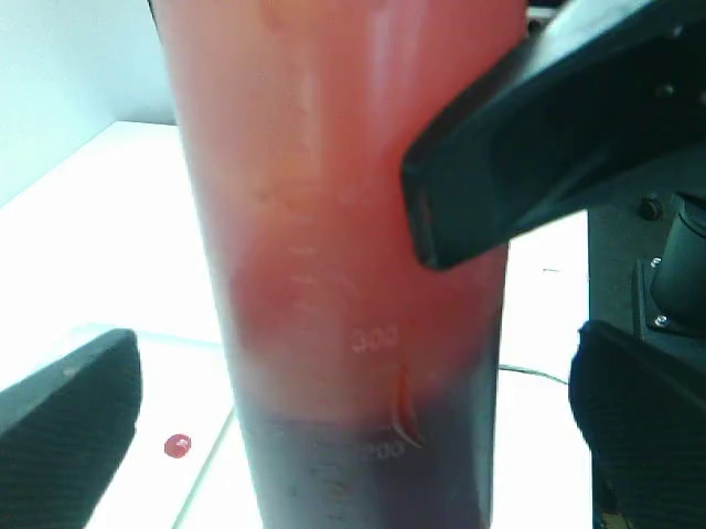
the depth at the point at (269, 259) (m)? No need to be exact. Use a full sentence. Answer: From where the picture was taken, the point at (269, 259) is about 0.08 meters away.
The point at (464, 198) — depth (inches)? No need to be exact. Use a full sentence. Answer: The estimated depth of the point at (464, 198) from the camera is 3 inches.
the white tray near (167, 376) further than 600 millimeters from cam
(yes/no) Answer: No.
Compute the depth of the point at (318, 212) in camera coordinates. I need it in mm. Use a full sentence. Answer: Seen from the camera, the point at (318, 212) lies at a depth of 74 millimeters.
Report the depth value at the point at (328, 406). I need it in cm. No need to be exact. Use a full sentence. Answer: The distance from the camera to the point at (328, 406) is 9 centimeters.
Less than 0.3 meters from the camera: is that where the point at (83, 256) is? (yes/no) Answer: No.
